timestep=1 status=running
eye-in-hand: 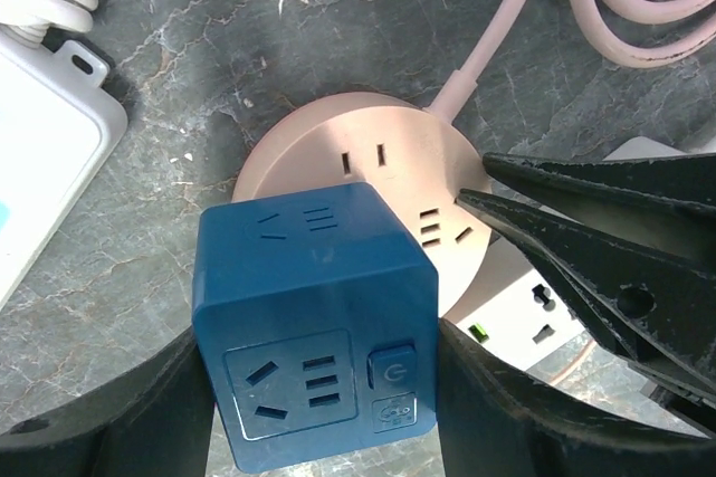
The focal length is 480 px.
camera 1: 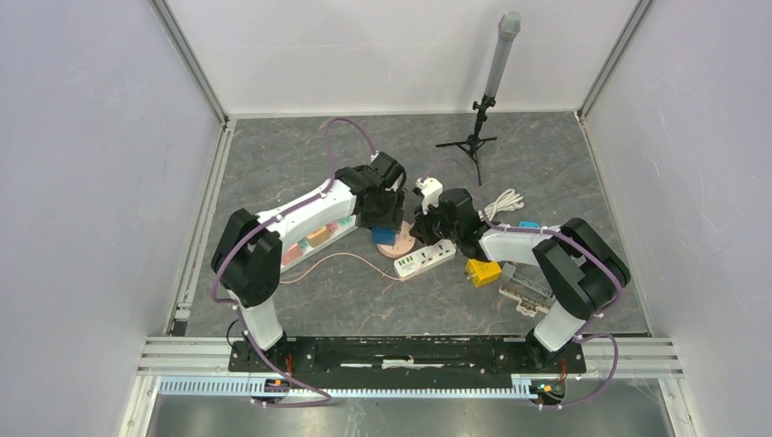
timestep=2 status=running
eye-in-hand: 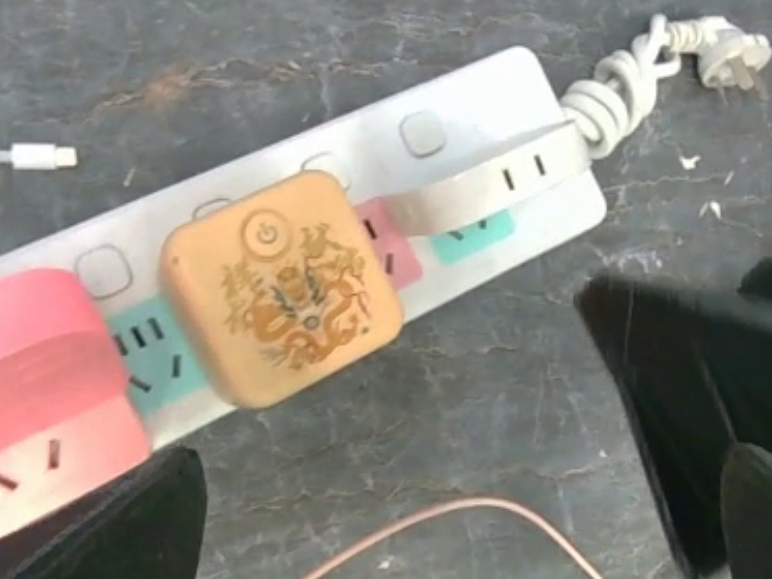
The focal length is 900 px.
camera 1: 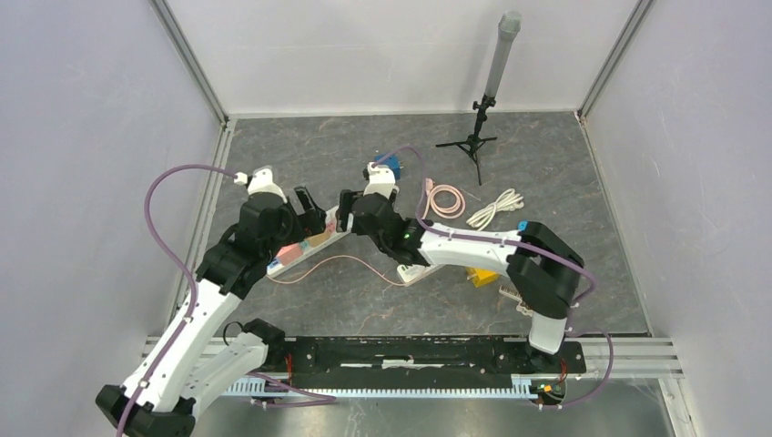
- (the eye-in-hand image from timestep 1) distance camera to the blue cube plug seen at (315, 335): 0.116 metres.
